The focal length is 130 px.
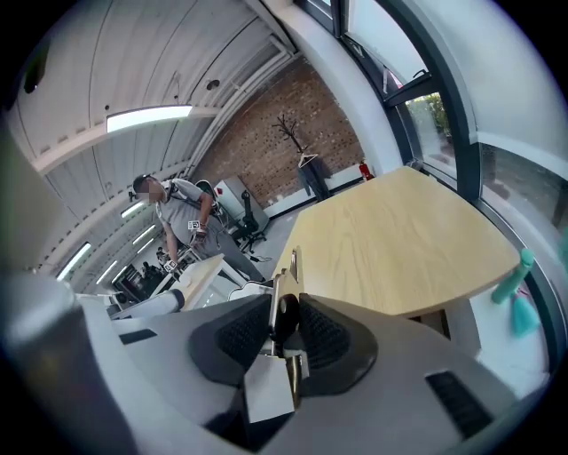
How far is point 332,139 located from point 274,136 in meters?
1.13

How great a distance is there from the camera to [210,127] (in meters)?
2.15

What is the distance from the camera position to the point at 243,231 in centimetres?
262.3

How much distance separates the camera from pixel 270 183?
119.00 inches

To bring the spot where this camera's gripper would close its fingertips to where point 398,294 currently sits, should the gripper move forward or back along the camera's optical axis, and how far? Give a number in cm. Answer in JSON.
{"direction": "forward", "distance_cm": 7.5}

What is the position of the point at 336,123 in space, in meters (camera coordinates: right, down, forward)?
(0.926, -1.844, 1.944)

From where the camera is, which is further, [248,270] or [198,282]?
[248,270]

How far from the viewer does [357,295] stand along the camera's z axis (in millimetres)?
236

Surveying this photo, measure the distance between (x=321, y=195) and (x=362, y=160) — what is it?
104.3 cm

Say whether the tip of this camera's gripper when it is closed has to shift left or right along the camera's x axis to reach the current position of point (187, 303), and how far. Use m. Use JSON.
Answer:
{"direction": "left", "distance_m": 0.592}

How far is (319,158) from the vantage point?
2405mm

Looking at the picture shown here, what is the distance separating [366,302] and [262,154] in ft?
10.06

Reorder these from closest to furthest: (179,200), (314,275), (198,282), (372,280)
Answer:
(372,280) < (314,275) < (198,282) < (179,200)

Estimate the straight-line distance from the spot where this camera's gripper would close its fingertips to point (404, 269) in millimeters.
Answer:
268

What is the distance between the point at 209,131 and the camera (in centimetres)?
222.7

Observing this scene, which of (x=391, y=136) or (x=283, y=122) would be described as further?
(x=283, y=122)

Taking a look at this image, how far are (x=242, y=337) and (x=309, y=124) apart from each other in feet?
9.37

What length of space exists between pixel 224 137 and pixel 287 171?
175.1 centimetres

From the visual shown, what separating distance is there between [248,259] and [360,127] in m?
2.04

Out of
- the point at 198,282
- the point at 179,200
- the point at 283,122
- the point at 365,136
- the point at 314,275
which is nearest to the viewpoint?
the point at 314,275

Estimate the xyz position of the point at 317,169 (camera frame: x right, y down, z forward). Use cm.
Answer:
(61.7, -109.1, 238.3)

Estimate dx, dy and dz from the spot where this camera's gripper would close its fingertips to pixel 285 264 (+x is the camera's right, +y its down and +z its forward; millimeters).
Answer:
(10, 82, 369)

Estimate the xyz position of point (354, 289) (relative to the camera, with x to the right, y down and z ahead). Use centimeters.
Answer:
(14.8, 13.2, 25.1)

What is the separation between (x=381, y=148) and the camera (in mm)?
1112

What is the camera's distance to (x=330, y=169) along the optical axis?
2448 mm

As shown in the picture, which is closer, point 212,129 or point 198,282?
point 198,282

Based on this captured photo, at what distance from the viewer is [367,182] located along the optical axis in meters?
0.60
